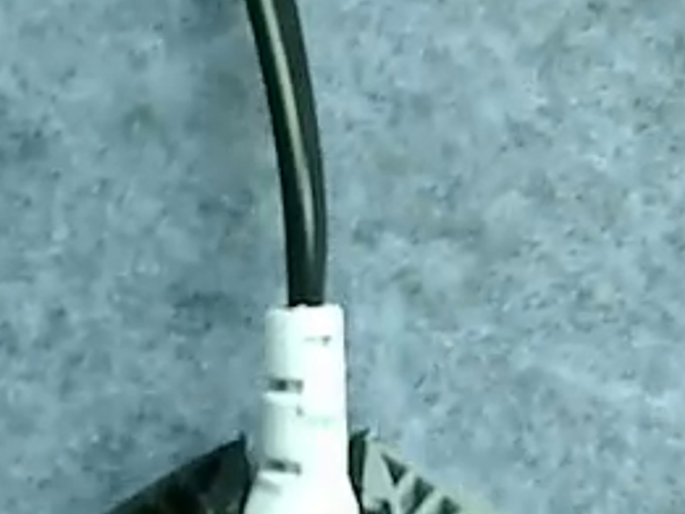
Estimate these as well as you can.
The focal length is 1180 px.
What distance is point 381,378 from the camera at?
12.5 cm
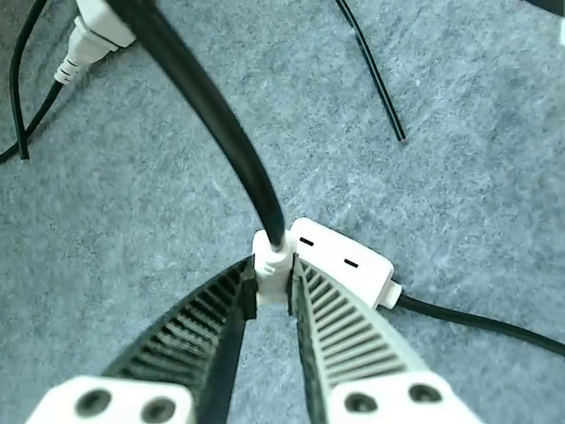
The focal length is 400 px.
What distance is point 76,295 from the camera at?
23.4 cm
